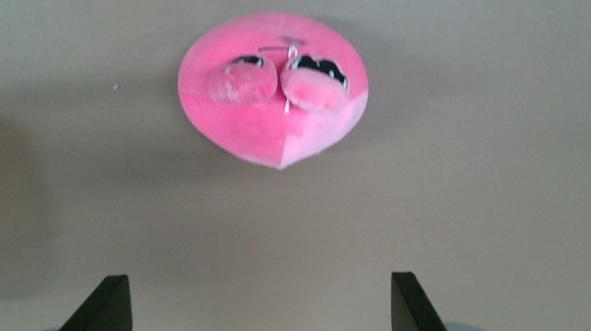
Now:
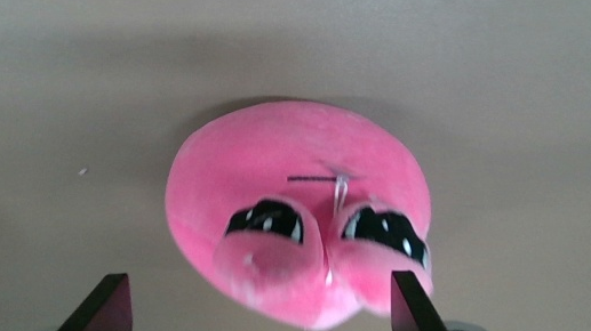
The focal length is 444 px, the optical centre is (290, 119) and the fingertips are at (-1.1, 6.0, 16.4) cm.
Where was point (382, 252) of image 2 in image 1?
[313, 73]
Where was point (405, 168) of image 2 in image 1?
[343, 48]
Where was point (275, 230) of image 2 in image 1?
[245, 61]
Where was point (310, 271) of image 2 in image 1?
[267, 80]
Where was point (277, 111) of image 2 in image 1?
[252, 17]
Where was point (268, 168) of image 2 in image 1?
[244, 44]
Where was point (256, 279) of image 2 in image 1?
[232, 81]
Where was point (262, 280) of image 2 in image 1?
[236, 82]
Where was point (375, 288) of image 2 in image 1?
[308, 91]
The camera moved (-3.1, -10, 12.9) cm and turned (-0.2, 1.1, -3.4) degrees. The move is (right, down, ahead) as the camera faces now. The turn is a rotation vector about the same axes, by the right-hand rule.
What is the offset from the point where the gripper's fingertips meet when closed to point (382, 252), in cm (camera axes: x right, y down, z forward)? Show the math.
Same point in image 1: (313, 73)
Lens distortion: small
With the camera's turn undone = (313, 73) rotated by (0.2, -1.1, 3.4) degrees = (307, 73)
Shift in y = 73 − 252 = -179 px
Pixels from centre = 73 − 119 = -46 px
Depth = (focal length × move down − pixels from centre × move ahead) / shift = (444 × (-10) − (-46) × 12.9) / (-179) = (-4440 − (-593.4)) / (-179) = -3846.6 / (-179) = 21.5 cm
Right of the camera = (x − centre x) × depth / focal length = (382 − 290) × 21.5 / 444 = 4.5 cm
Down from the camera = (y − centre y) × depth / focal length = (252 − 119) × 21.5 / 444 = 6.4 cm
From the fingertips = (right, down, depth) − fingertips = (4.5, 6.4, 21.5) − (-1.1, 6.0, 16.4) = (5.6, 0.4, 5.1) cm
Between the fingers? no
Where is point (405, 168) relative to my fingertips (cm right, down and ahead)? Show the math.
Same point in image 1: (343, 48)
Lens distortion: small
With the camera's turn undone = (343, 48) rotated by (0.2, -1.1, 3.4) degrees = (339, 50)
Shift in y = 50 − 168 = -118 px
Pixels from centre = 50 − 119 = -69 px
Depth = (focal length × move down − pixels from centre × move ahead) / shift = (444 × (-10) − (-69) × 12.9) / (-118) = (-4440 − (-890.1)) / (-118) = -3549.9 / (-118) = 30.1 cm
Right of the camera = (x − centre x) × depth / focal length = (405 − 290) × 30.1 / 444 = 7.8 cm
Down from the camera = (y − centre y) × depth / focal length = (168 − 119) × 30.1 / 444 = 3.3 cm
From the fingertips = (right, down, depth) − fingertips = (7.8, 3.3, 30.1) − (-1.1, 6.0, 16.4) = (8.9, -2.7, 13.7) cm
Between the fingers? no
